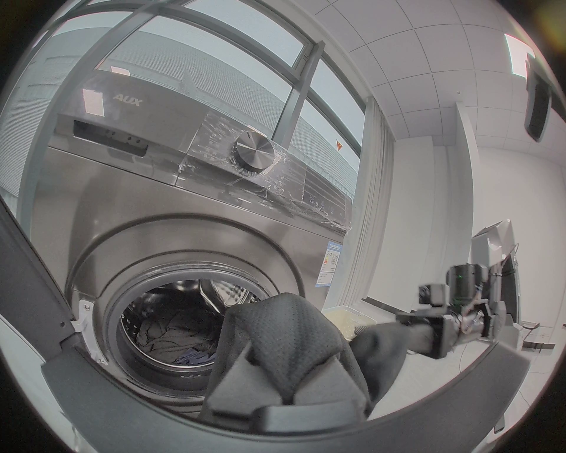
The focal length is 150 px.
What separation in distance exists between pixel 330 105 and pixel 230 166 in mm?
1747

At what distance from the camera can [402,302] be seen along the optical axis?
1.690m

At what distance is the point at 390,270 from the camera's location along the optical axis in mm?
1920

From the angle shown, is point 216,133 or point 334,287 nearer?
point 216,133

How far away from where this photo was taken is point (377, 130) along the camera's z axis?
168.4 cm

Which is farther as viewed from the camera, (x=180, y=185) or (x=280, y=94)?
(x=280, y=94)

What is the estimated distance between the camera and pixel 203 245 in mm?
190

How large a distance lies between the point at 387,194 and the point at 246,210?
2.509 meters

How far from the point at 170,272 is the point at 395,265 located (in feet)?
8.349

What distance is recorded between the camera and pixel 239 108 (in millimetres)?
877

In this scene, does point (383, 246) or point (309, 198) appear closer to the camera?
point (309, 198)

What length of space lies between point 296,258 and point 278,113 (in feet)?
4.092

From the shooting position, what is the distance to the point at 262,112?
98.7 centimetres

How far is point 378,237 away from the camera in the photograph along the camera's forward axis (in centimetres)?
192.4

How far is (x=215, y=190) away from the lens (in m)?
0.180

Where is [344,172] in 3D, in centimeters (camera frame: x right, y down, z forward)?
(70.5, -60.8, 161.1)

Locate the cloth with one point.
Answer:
[289,347]

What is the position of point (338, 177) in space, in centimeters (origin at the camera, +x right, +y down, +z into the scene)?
(61.1, -51.9, 154.9)
